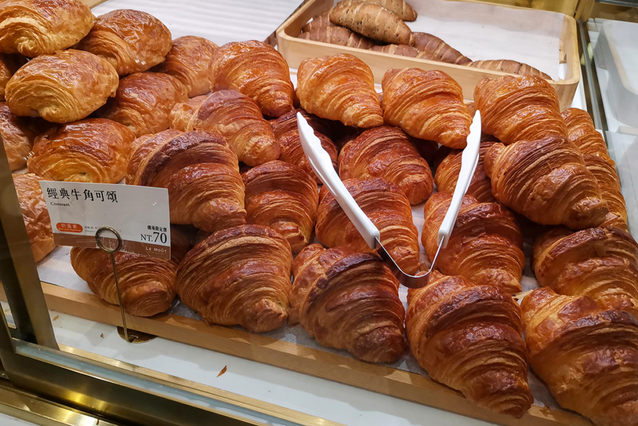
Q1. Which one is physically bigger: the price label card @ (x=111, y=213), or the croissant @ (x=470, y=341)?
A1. croissant

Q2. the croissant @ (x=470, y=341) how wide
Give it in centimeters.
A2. 10.4

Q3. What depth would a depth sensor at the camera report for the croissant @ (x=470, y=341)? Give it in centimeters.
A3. 57.9

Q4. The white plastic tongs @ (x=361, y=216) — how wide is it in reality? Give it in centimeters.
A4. 16.4

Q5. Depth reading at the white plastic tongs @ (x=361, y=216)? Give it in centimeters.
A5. 62.8

